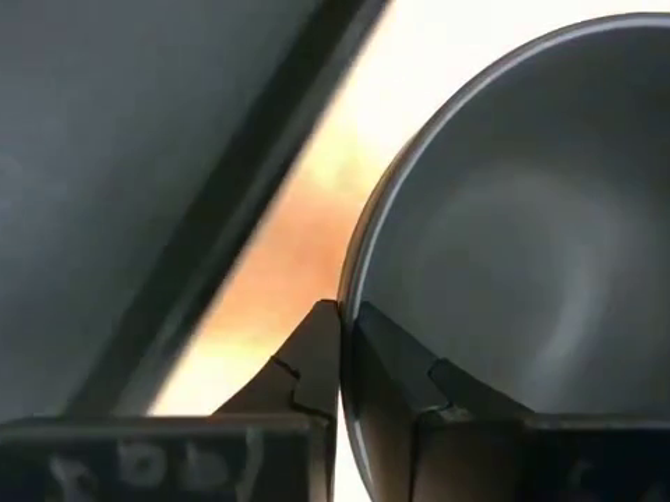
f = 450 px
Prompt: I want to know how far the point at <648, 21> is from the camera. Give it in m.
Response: about 0.099 m

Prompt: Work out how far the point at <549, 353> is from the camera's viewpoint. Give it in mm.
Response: about 146 mm

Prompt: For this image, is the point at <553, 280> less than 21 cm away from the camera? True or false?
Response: true

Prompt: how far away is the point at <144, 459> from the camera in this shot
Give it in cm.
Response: about 3.4 cm

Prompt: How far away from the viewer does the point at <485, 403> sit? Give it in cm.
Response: about 6.1 cm

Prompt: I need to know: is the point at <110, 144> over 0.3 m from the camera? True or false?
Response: false

